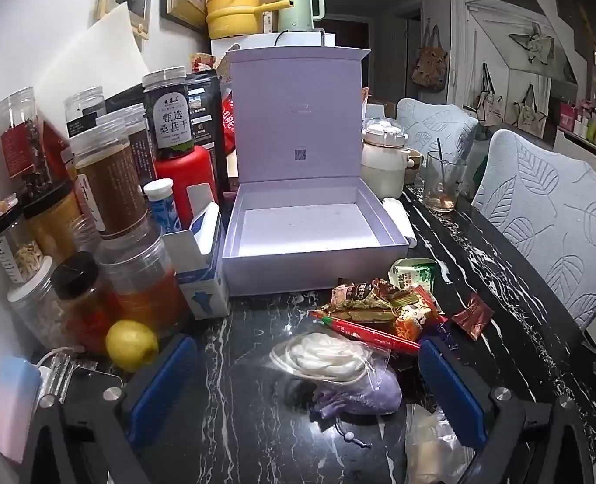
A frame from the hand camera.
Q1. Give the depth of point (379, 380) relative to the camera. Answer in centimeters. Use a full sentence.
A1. Seen from the camera, point (379, 380) lies at a depth of 19.0 centimeters.

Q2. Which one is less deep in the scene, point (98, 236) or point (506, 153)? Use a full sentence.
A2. Between point (98, 236) and point (506, 153), the one closer to the camera is point (98, 236).

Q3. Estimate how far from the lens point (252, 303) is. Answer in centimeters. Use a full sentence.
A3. Point (252, 303) sits 31.2 centimeters from the camera.

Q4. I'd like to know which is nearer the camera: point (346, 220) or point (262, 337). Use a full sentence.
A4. Of point (346, 220) and point (262, 337), the lower depth value goes to point (262, 337).

